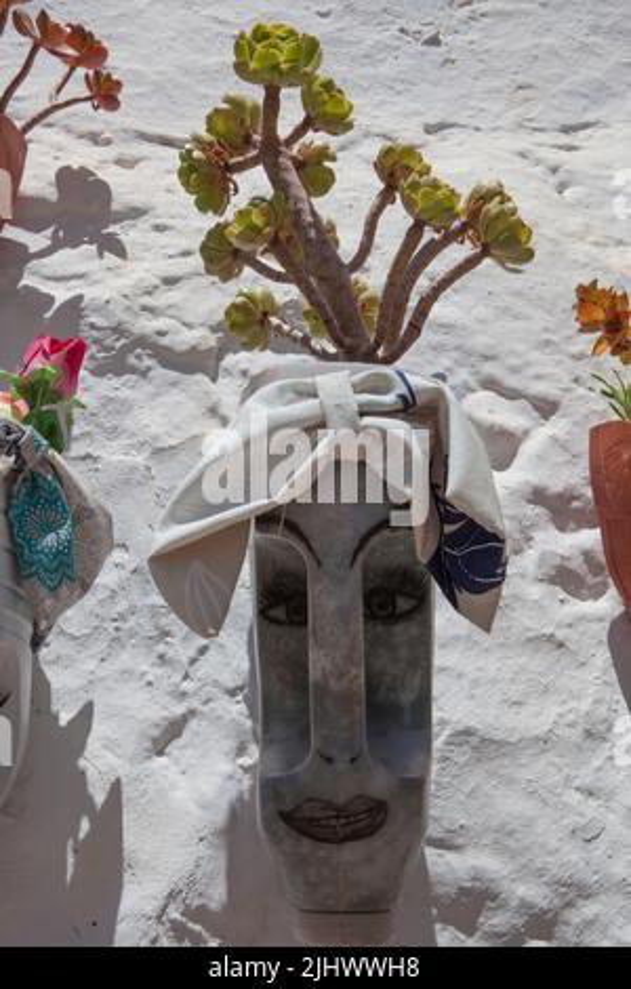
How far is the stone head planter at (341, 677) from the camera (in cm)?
121.7
